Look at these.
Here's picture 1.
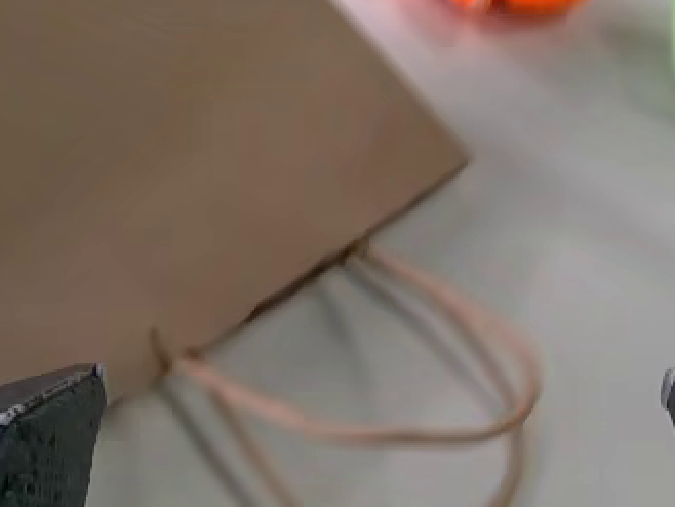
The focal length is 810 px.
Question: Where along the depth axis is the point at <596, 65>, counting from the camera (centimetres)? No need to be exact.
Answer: Along the camera's viewing axis, the point at <596, 65> is 38 centimeters out.

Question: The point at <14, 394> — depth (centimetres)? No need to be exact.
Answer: The point at <14, 394> is at a depth of 8 centimeters.

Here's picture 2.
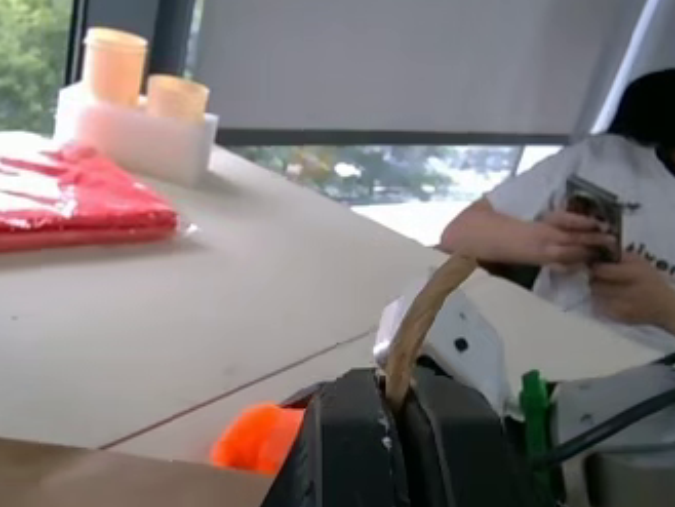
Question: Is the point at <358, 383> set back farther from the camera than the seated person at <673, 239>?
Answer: No

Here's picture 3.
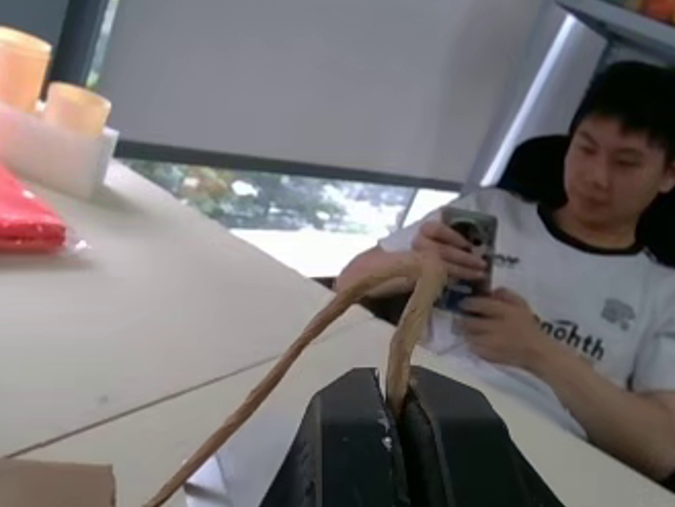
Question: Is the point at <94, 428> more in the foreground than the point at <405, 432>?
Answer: No

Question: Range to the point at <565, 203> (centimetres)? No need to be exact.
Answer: The point at <565, 203> appears at a camera distance of 108 centimeters.

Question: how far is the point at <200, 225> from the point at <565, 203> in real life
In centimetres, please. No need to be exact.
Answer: A string stretched from the point at <565, 203> to the point at <200, 225> would measure 50 centimeters.

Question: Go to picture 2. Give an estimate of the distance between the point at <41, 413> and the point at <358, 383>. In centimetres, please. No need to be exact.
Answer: The actual distance between the point at <41, 413> and the point at <358, 383> is close to 36 centimeters.

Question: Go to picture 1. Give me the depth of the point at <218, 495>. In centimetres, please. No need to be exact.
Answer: Looking through the camera, the point at <218, 495> is about 21 centimeters away.

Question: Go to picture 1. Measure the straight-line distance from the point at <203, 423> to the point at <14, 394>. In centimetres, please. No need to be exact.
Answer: Measured point to point, the point at <203, 423> and the point at <14, 394> are 15 centimeters apart.

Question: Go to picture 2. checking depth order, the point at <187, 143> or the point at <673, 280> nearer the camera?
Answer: Between the point at <673, 280> and the point at <187, 143>, the nearer to the camera turns out to be the point at <187, 143>.

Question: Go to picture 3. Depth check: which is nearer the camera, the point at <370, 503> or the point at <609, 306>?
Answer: Weighing the point at <370, 503> against the point at <609, 306> for camera distance, the nearer is the point at <370, 503>.

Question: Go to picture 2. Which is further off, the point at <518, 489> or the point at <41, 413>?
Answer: Of the point at <518, 489> and the point at <41, 413>, the one sitting further away is the point at <41, 413>.

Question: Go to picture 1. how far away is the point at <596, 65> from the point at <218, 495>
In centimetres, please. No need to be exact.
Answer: The straight-line distance between the point at <218, 495> and the point at <596, 65> is 27 centimeters.

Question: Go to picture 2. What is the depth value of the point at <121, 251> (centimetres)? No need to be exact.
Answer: The point at <121, 251> has a depth from the camera of 63 centimeters.

